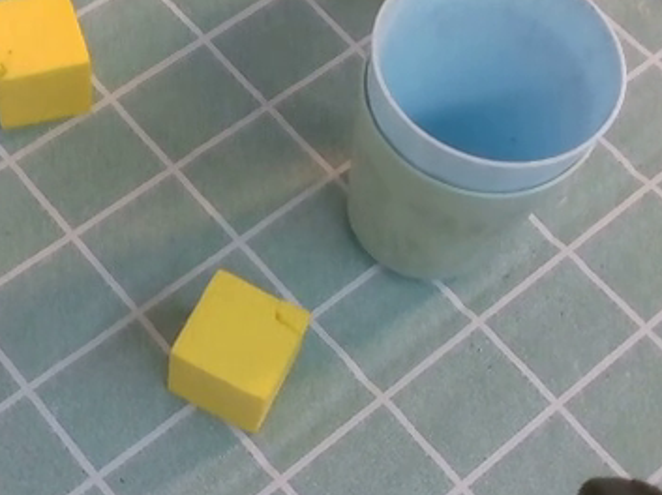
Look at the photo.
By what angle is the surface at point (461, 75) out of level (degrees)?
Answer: approx. 83°
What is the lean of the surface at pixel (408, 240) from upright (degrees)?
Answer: approx. 7°
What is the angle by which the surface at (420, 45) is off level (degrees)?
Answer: approx. 82°
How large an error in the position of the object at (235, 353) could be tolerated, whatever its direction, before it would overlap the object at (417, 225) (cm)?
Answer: approx. 4 cm
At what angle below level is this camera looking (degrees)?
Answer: approx. 61°
